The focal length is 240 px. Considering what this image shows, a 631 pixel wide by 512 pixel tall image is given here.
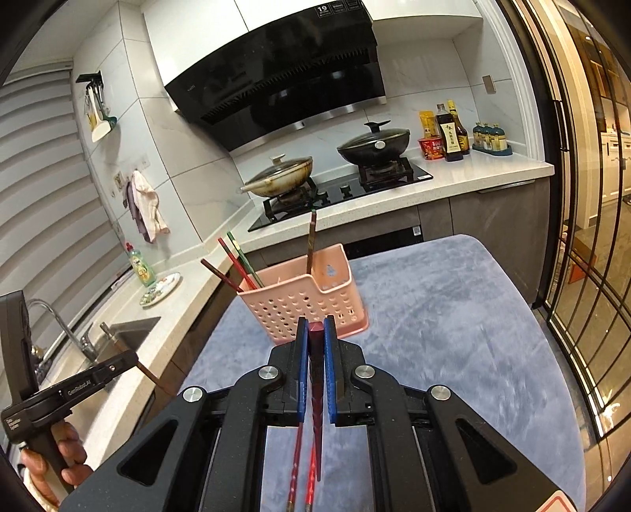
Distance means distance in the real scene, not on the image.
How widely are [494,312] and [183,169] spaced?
1.12 metres

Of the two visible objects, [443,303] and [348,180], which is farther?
[348,180]

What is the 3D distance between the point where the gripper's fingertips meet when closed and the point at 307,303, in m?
0.26

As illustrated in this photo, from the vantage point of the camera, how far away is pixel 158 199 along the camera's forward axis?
32.78 inches

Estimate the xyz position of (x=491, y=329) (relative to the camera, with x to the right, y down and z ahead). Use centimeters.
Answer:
(26.8, 9.9, 29.6)

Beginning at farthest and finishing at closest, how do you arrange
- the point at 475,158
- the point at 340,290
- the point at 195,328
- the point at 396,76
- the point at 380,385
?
the point at 396,76, the point at 475,158, the point at 195,328, the point at 340,290, the point at 380,385

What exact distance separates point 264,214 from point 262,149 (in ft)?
1.42

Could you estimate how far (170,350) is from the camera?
49.9 centimetres

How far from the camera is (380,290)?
1.594ft

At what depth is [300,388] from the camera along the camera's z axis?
2.99 inches

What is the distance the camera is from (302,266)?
0.42 meters

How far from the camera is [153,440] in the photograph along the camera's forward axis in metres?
0.04

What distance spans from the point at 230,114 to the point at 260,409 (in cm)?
128.4

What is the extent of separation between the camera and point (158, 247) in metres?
0.96

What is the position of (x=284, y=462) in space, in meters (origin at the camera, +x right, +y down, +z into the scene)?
(-0.044, 0.268, 0.248)

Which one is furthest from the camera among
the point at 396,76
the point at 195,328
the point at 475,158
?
the point at 396,76

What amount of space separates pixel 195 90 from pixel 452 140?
1137mm

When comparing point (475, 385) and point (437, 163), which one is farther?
point (437, 163)

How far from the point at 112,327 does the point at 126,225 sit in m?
0.51

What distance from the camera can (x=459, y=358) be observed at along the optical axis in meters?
0.29

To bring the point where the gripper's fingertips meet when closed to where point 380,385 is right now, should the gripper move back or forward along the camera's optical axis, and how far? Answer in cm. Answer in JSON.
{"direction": "back", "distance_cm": 5.9}

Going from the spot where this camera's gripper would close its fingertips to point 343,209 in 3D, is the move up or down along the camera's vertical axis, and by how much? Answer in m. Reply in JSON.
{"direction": "up", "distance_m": 0.220}

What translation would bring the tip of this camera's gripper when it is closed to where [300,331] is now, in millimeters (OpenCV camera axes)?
(-8, -7, -23)

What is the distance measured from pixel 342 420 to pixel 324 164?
1342 mm

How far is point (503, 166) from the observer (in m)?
0.68

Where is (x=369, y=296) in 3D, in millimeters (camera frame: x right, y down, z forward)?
(105, 64, 483)

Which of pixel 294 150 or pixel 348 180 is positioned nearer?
pixel 348 180
